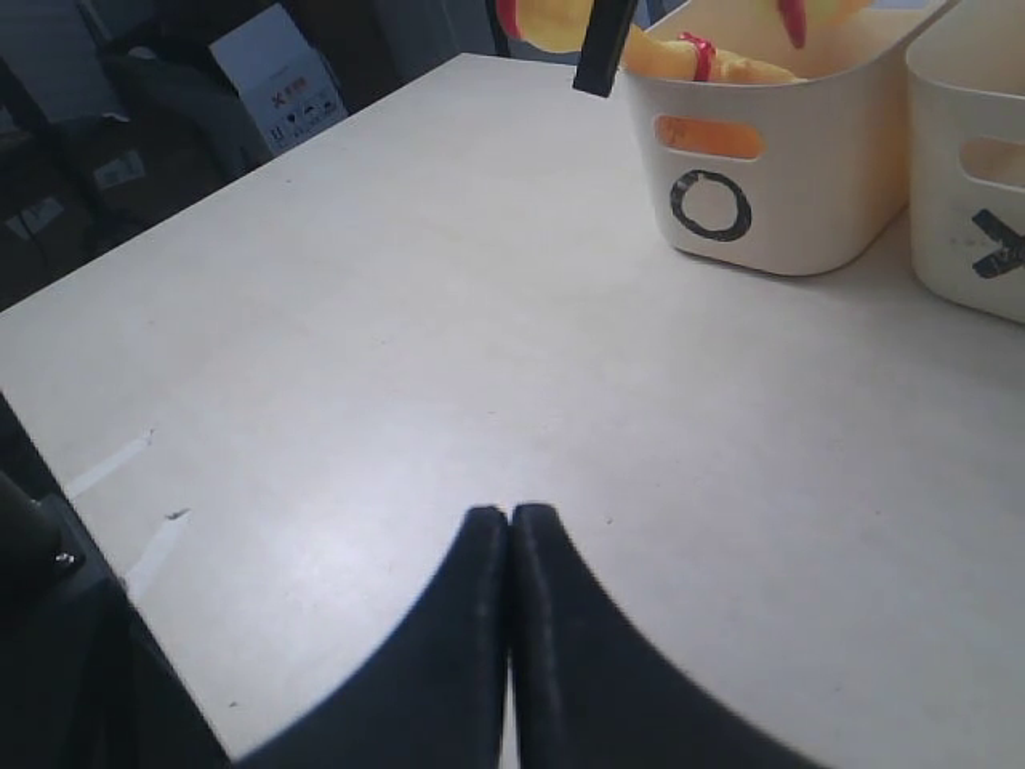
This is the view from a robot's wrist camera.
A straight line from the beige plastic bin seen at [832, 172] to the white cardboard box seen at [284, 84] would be 58.7 inches long.
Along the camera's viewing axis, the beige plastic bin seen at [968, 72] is 18.8 inches out.
